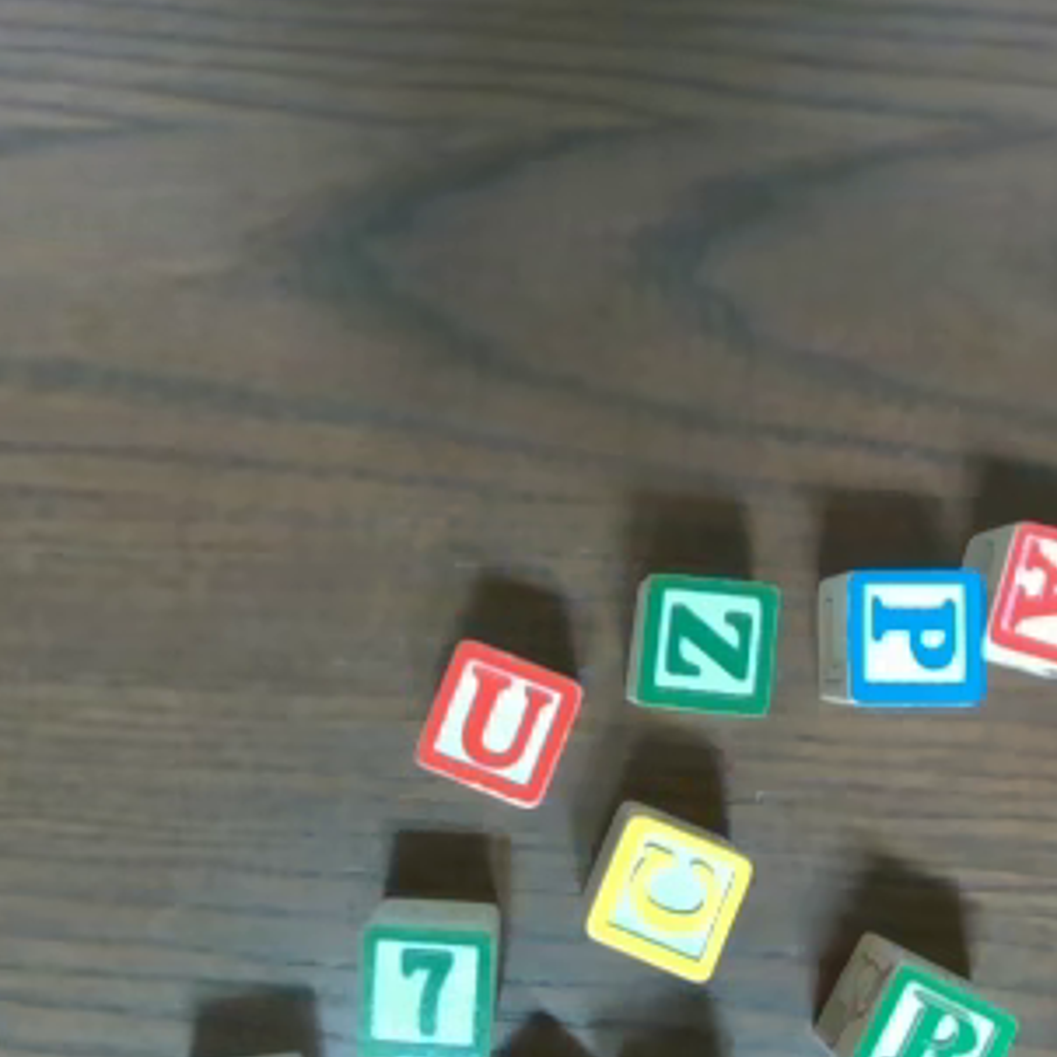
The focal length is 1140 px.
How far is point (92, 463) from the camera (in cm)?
29.2
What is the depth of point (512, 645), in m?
0.287
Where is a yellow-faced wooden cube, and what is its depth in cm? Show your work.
Position in the image: (670, 880)
Opposite edges: (599, 865), (732, 920)
Span in pixels = sqrt((732 - 599)**2 + (920 - 865)**2) = 144 px
Actual span ~ 3.2 cm
Depth = focal length * actual span / span in pixels = 1140 * 3.2 / 144 = 25.3 cm
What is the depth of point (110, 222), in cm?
29.4
